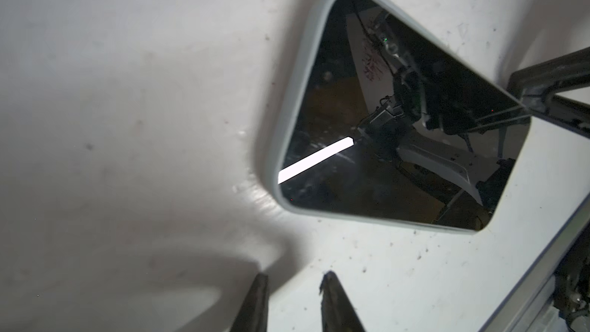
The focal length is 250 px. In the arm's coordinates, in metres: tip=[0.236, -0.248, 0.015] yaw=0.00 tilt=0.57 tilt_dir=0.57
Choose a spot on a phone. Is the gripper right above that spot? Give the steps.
Phone: at (399, 135)
Spot straight below the gripper: (282, 272)
Error right in the image ~ 0.048 m
Error up in the image ~ 0.050 m
Image right, in the arm's axes = (cos(yaw), sin(yaw)) = (cos(0.00), sin(0.00)) = (1.000, 0.000)
Image up, in the arm's axes = (-sin(yaw), cos(yaw)) = (0.000, 1.000)
Move = error right * image right + error up * image up = 0.048 * (1.000, 0.000) + 0.050 * (0.000, 1.000) = (0.048, 0.050) m
Goal = tip + move = (0.236, -0.248) + (0.048, 0.050) = (0.284, -0.198) m
Length of the move = sqrt(0.048**2 + 0.050**2) = 0.069 m
Lined up (within 0.02 m)? 0.069 >= 0.02, so no
